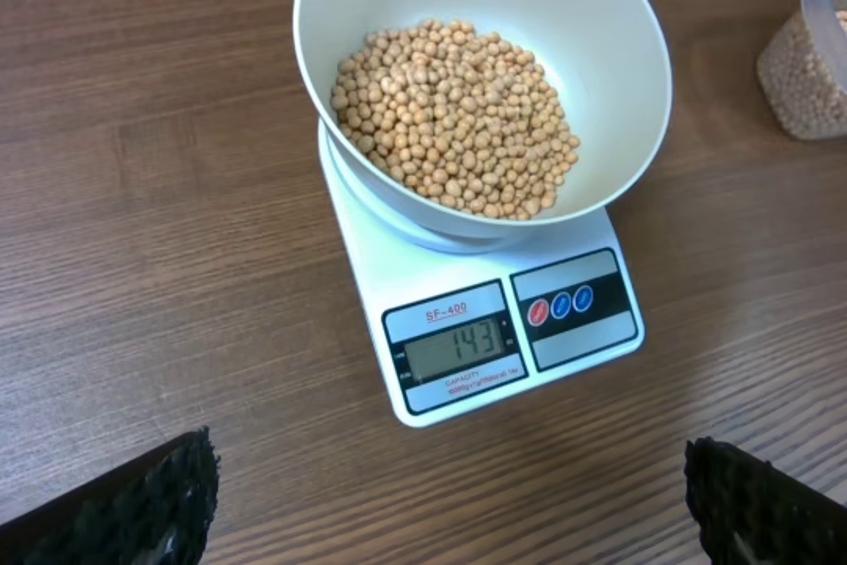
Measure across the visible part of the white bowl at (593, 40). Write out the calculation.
Physical span ≈ 15.7 cm
Opposite edges: (323, 119), (667, 119)
Span in the image = 667 − 323 = 344 px
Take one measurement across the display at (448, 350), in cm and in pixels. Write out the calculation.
Physical span ≈ 5.0 cm
Opposite edges: (410, 363), (499, 333)
Span in the image = √((499 − 410)² + (363 − 333)²) = 94 px
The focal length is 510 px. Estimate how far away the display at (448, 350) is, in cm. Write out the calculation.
Distance = focal length × physical span ÷ span in the image = 510 × 5.0 ÷ 94 = 27.1 cm
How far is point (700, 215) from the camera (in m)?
0.344
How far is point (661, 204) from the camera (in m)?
0.339
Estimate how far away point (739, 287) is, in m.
0.337
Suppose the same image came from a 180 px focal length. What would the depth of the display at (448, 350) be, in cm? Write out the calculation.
Distance = focal length × physical span ÷ span in the image = 180 × 5.0 ÷ 94 = 9.6 cm
